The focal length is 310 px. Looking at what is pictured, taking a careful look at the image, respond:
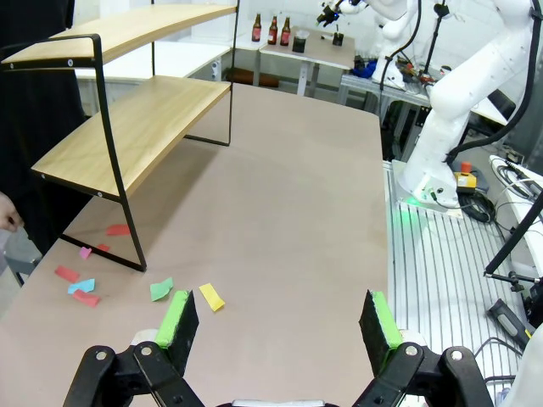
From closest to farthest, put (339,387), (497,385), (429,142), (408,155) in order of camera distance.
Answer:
(339,387), (497,385), (429,142), (408,155)

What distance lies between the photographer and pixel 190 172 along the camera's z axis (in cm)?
65.9

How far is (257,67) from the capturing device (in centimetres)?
250.4

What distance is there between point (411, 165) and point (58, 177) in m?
0.929

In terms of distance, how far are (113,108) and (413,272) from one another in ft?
2.537

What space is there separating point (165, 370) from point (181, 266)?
41.5 cm

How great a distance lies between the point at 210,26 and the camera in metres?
1.805

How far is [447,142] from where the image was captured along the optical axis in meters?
0.788

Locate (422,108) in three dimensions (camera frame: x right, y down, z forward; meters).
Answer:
(0.996, -0.679, 1.864)

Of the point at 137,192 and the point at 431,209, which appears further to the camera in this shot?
the point at 431,209

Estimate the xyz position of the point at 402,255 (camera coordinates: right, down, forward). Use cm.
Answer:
(32.9, 12.2, 74.9)

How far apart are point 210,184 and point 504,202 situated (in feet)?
3.253

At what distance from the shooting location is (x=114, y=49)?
0.253 metres

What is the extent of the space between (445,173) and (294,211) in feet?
1.860

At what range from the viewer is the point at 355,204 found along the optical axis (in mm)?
646

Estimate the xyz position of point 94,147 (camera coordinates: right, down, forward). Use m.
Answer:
(-0.286, -0.097, 0.423)

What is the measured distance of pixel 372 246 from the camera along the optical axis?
0.564 metres

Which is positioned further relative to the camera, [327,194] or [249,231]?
[327,194]

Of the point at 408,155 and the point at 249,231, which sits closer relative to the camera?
the point at 249,231

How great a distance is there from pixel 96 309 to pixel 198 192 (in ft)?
1.016

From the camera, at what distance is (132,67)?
45.44 inches

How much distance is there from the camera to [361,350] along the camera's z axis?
0.409 m

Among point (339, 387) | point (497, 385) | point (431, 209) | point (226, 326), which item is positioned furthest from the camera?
point (431, 209)
